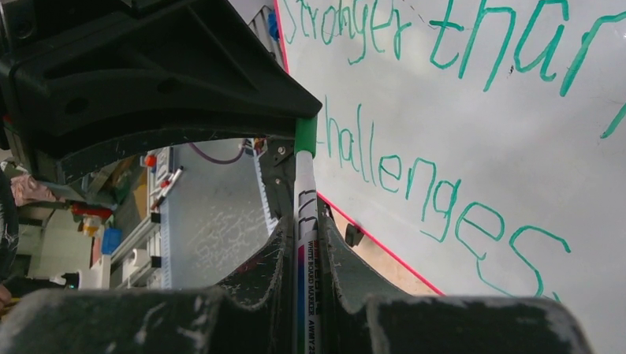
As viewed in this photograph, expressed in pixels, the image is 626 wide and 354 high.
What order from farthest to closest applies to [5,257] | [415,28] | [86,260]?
[86,260], [415,28], [5,257]

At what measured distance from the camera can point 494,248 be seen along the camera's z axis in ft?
0.81

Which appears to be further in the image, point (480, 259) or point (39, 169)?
point (480, 259)

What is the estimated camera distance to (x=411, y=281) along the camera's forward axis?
0.39m

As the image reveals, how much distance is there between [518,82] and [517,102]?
0.01 meters

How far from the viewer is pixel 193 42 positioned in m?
0.16

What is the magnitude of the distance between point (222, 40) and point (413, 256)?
27.3 cm

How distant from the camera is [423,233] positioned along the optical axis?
1.025 ft

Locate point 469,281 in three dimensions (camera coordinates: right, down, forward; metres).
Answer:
(0.134, 0.089, 0.287)

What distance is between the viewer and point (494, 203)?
230 millimetres

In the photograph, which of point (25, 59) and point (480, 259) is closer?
point (25, 59)

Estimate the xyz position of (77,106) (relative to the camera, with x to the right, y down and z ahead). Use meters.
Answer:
(-0.077, -0.023, 0.112)

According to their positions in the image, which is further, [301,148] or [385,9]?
[385,9]

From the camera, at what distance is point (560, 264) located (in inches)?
8.09

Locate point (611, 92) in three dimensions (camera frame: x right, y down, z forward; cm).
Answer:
(13.5, -3.8, 14.9)

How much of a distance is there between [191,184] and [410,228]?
0.62 meters

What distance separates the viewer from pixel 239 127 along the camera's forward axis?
0.17 m

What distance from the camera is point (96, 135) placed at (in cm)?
13.6

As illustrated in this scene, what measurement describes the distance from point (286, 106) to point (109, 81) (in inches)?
3.07

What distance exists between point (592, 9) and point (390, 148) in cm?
17.4

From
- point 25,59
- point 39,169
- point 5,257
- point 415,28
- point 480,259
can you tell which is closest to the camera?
point 25,59

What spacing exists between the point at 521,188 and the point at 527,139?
0.03 metres

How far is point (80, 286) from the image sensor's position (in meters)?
0.96
